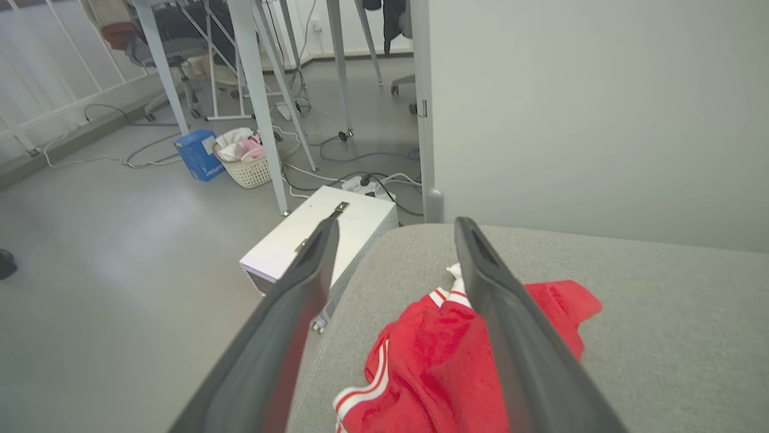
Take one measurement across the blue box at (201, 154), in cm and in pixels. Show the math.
True size ≈ 21.4 cm
Opposite edges: (191, 132), (213, 177)
Size in the image = √((213 - 191)² + (177 - 132)²) = 50 px
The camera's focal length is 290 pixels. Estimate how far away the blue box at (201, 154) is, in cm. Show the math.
Depth = focal length × true size / size in the image = 290 × 21.4 / 50 = 124.1 cm
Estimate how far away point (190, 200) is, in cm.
126.6
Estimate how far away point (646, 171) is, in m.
0.49
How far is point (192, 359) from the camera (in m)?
0.70
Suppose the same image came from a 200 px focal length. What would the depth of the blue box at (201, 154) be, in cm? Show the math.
Depth = focal length × true size / size in the image = 200 × 21.4 / 50 = 85.6 cm
